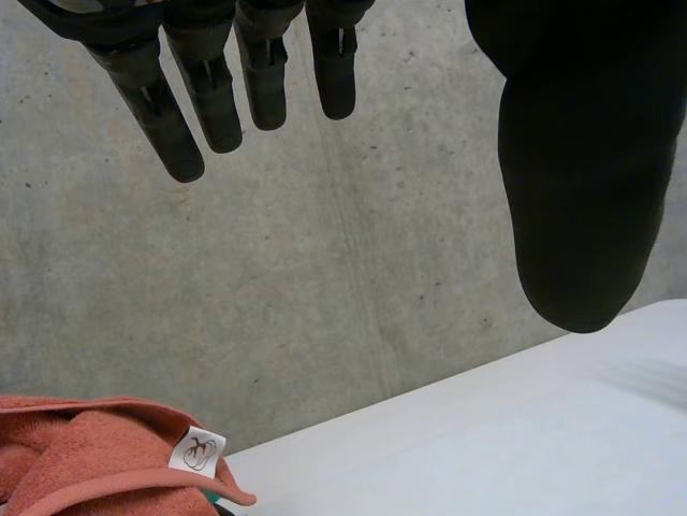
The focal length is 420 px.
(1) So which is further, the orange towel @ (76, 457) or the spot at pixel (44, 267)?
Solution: The spot at pixel (44, 267) is the farther one.
